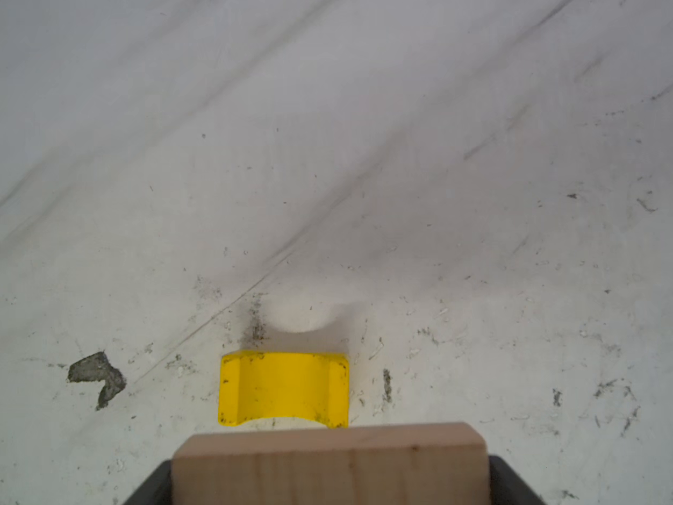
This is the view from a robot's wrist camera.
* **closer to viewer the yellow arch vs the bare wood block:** the bare wood block
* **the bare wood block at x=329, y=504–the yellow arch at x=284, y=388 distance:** 94mm
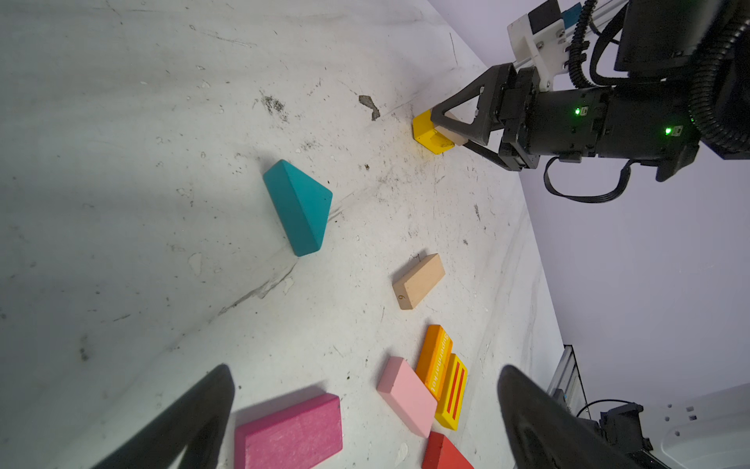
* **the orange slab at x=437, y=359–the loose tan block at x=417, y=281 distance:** 72mm
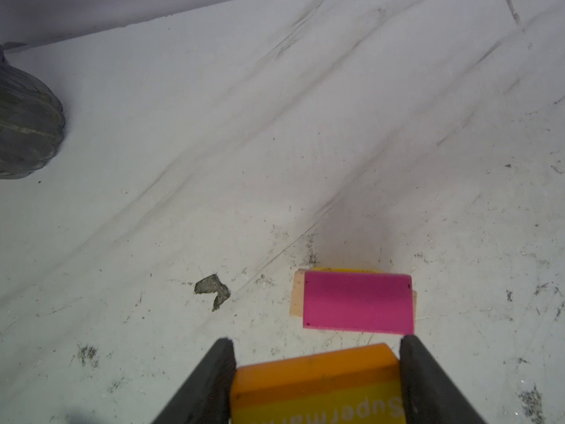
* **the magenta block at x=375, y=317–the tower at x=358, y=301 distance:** 12mm
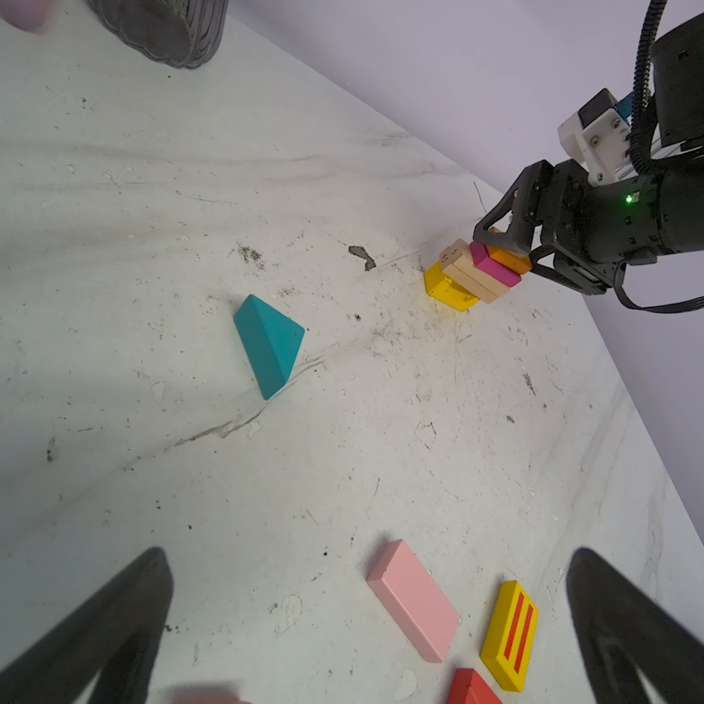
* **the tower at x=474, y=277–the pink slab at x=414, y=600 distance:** 281mm
